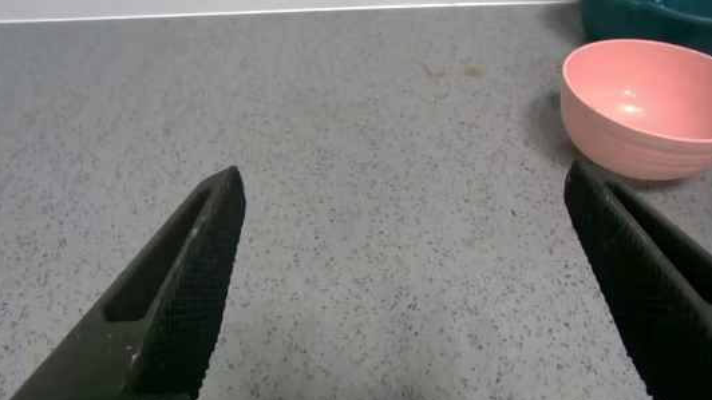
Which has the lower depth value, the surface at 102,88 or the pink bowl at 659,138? The pink bowl at 659,138.
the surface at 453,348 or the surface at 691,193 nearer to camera The surface at 453,348.
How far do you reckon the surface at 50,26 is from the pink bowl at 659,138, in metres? 0.744 meters.
